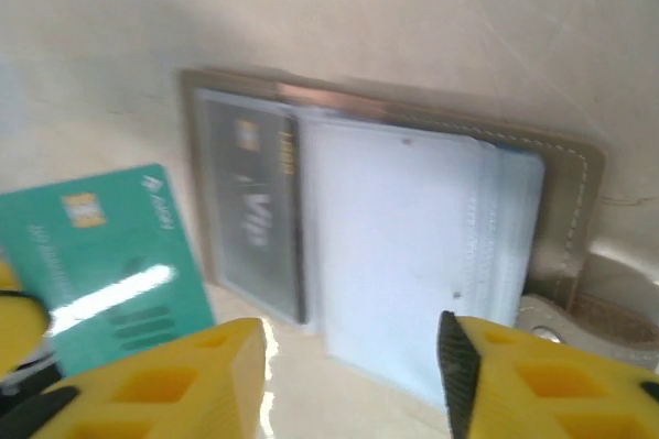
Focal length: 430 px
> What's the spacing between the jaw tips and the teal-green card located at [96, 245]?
95 mm from the fingertips.
